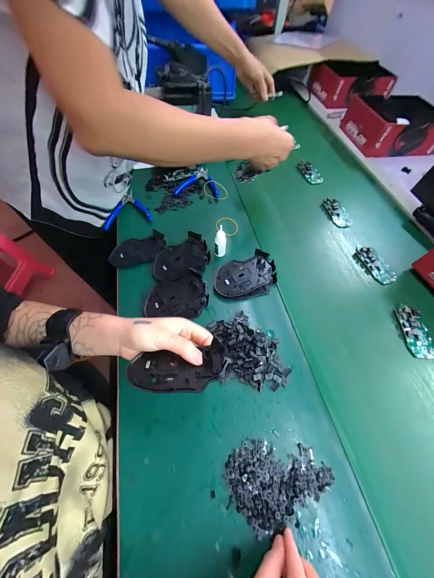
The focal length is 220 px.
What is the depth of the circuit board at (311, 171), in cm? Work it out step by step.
Edge pixels: (301, 160), (318, 184)
True span across the view ≈ 8.3 cm
Span in the image = √((318 − 301)² + (184 − 160)²) = 29 px
Distance = focal length × true span ÷ span in the image = 220 × 8.3 ÷ 29 = 63.0 cm
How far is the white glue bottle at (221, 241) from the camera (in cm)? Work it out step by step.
Edge pixels: (220, 224), (220, 257)
True span across the view ≈ 6.4 cm
Span in the image = 257 − 224 = 33 px
Distance = focal length × true span ÷ span in the image = 220 × 6.4 ÷ 33 = 42.7 cm
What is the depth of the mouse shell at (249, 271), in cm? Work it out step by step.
Edge pixels: (214, 291), (274, 263)
True span across the view ≈ 12.5 cm
Span in the image = √((274 − 214)² + (291 − 263)²) = 66 px
Distance = focal length × true span ÷ span in the image = 220 × 12.5 ÷ 66 = 41.7 cm
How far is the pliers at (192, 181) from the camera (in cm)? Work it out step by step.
Edge pixels: (173, 191), (219, 194)
True span across the view ≈ 11.4 cm
Span in the image = √((219 − 173)² + (194 − 191)²) = 46 px
Distance = focal length × true span ÷ span in the image = 220 × 11.4 ÷ 46 = 54.5 cm
